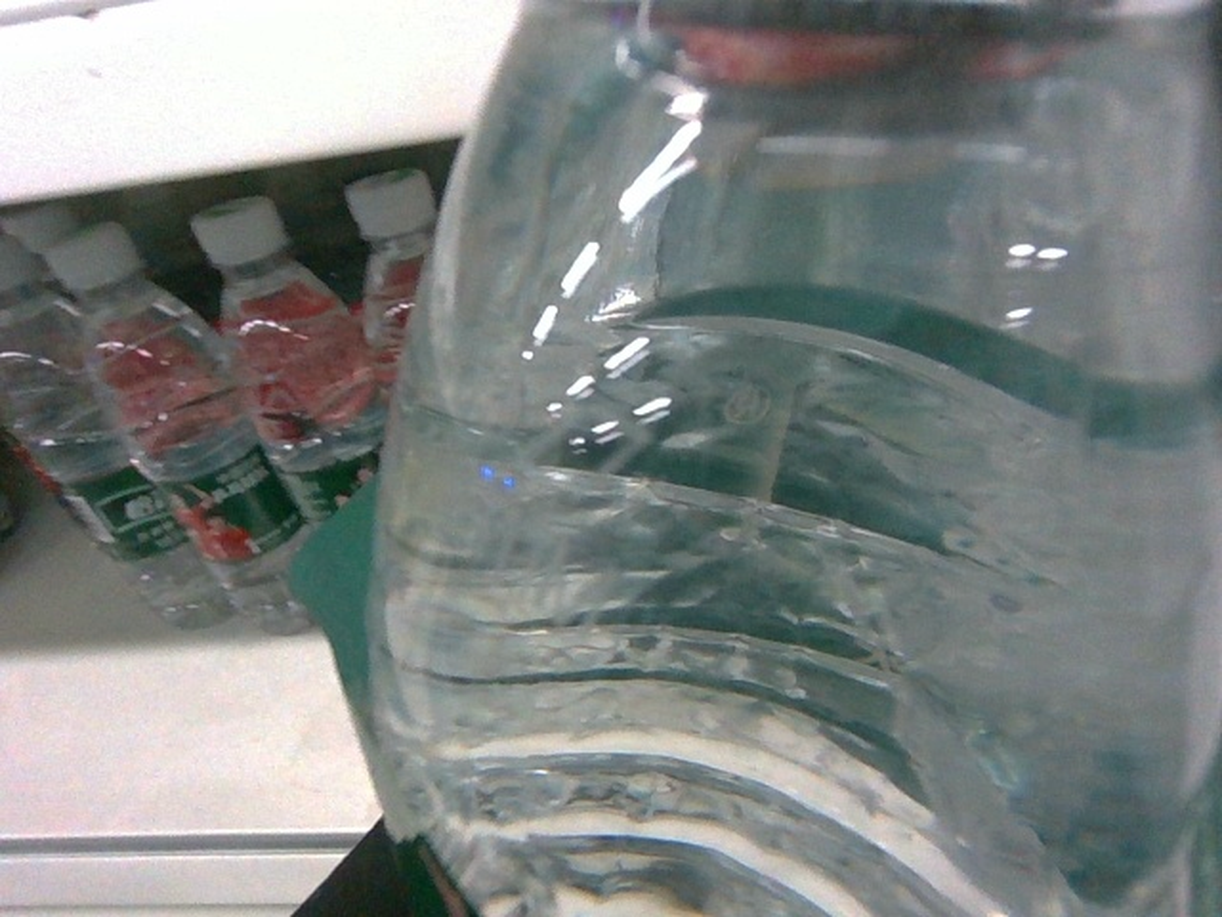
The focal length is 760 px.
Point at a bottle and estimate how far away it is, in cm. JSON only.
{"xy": [159, 363], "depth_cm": 33.5}
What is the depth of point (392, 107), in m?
0.14
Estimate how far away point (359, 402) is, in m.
0.34
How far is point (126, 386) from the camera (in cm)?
33.6
